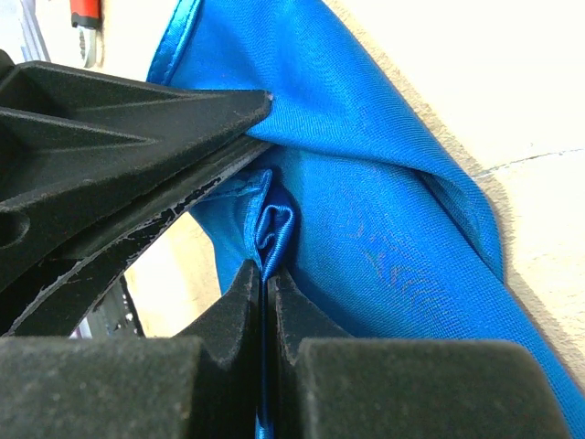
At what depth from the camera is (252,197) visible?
0.457 ft

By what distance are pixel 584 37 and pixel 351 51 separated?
4.9 cm

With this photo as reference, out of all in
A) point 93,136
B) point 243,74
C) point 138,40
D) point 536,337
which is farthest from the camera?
point 138,40

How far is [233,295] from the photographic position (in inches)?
4.07

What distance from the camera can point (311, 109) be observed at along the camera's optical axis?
0.111 metres

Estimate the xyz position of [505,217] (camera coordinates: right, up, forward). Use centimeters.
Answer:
(4.9, 0.0, 9.4)

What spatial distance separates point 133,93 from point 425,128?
0.088 metres

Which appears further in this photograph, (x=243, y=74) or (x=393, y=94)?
(x=243, y=74)

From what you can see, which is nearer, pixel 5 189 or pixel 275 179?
pixel 5 189

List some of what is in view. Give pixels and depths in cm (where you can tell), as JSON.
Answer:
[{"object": "napkin", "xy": [386, 183], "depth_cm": 10.4}, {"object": "wrench", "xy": [86, 18]}]

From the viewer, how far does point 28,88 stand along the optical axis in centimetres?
11.9

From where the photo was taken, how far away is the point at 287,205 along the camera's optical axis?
13.0 centimetres

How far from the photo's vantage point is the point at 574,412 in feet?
0.274

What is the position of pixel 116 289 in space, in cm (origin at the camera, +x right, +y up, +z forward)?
(-14.9, -5.9, 32.5)

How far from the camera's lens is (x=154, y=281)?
0.871 feet

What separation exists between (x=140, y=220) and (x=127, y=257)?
1.4 cm

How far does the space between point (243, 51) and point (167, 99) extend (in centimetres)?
2.9

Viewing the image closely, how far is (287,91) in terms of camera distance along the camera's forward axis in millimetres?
118
